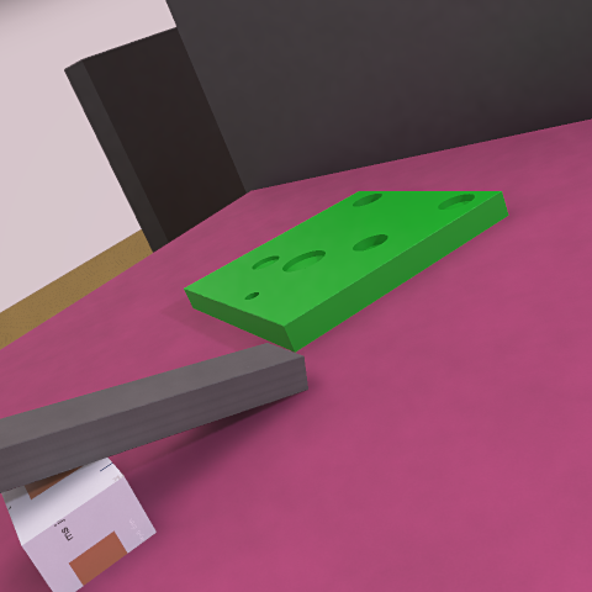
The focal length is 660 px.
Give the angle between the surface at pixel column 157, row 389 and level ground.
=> 17°.
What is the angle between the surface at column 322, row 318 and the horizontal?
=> 90°.
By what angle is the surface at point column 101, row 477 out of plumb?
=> 90°.
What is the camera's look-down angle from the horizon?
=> 20°.
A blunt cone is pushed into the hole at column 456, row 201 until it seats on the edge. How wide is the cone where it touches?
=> 3 cm.
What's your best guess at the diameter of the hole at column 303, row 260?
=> 4 cm.
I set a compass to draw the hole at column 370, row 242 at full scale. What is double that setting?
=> 3 cm.
